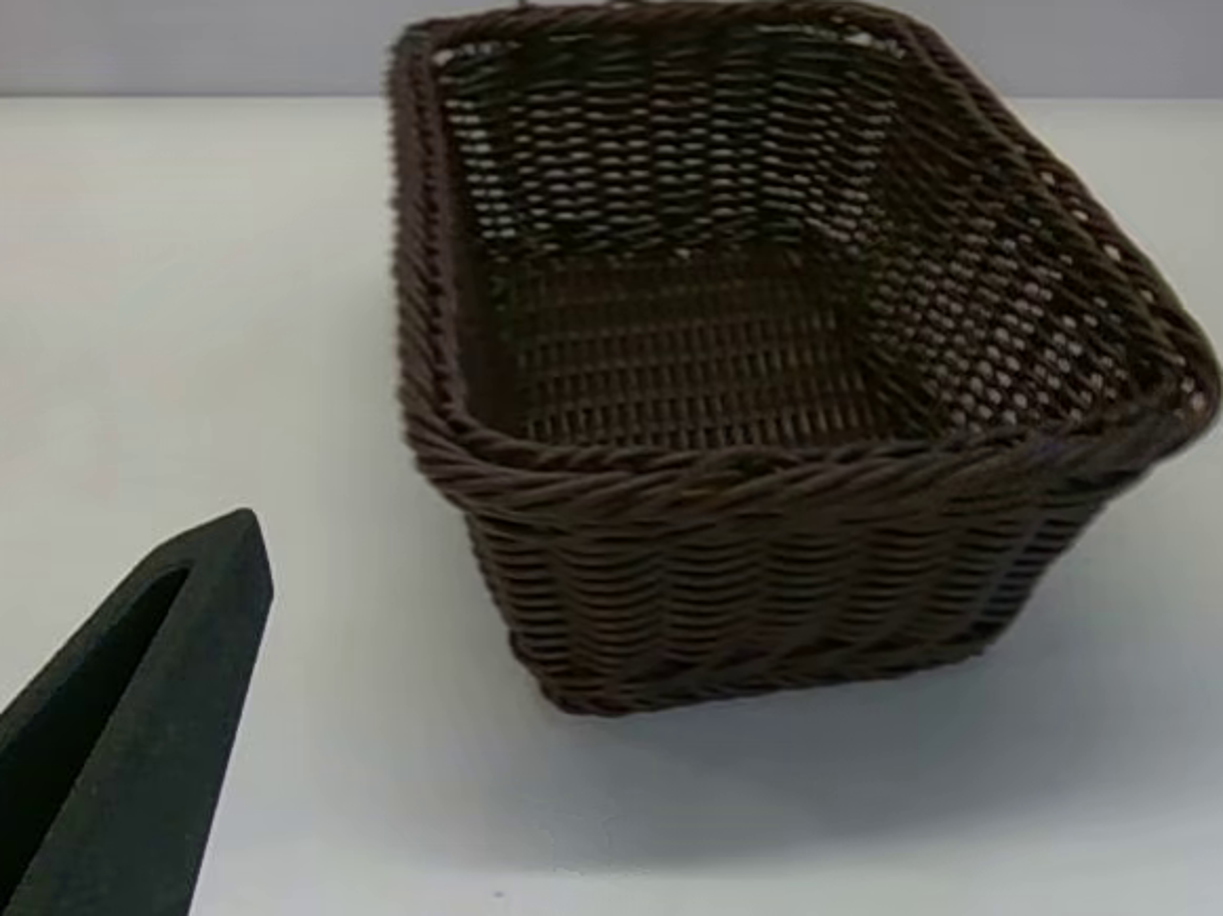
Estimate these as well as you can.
| the dark basket measured width | 19 centimetres |
